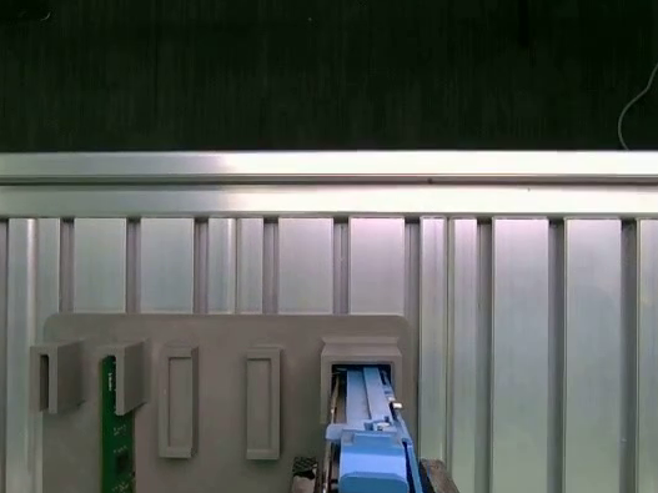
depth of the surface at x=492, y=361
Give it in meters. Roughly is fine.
0.27 meters from the camera.
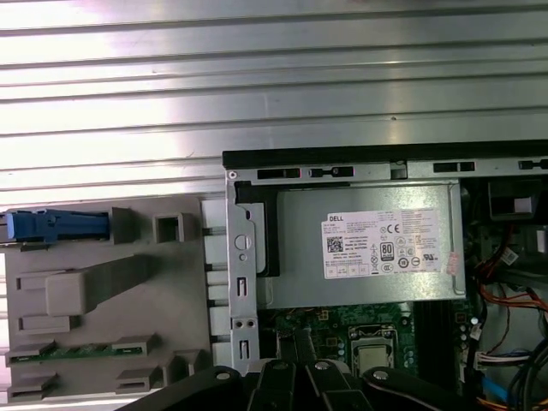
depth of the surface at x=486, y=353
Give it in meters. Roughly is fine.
0.34 meters from the camera.
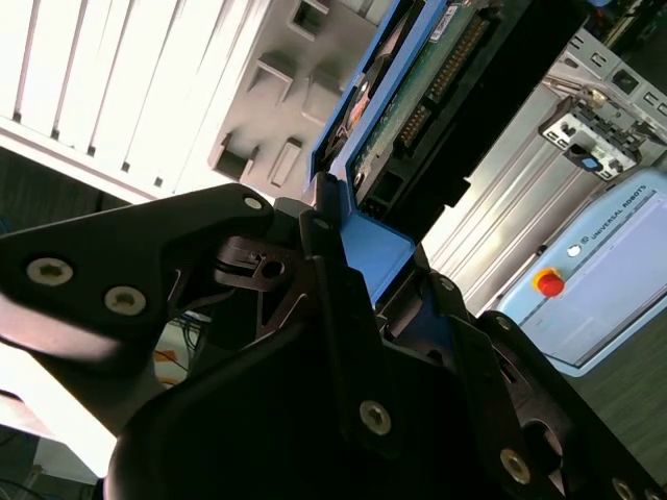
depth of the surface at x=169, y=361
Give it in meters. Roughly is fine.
1.58 meters from the camera.
